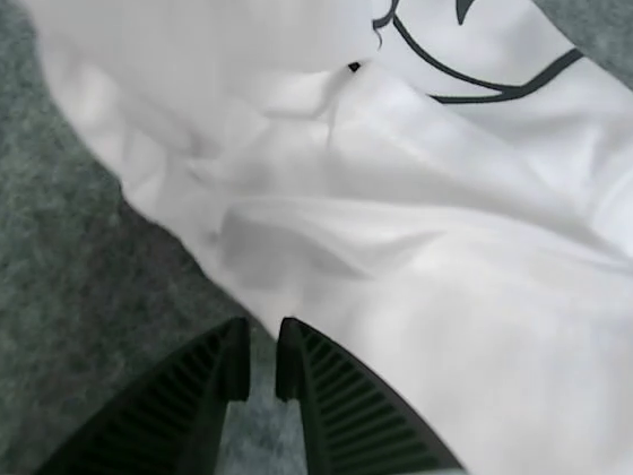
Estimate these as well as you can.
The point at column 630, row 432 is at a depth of 12.9 cm.
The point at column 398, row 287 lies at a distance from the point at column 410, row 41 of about 9.1 cm.
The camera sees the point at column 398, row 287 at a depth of 13.5 cm.
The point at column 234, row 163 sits 14.3 cm from the camera.
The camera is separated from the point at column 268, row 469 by 14.3 cm.
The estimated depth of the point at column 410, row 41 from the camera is 17.6 cm.
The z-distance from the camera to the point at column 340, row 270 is 13.4 cm.
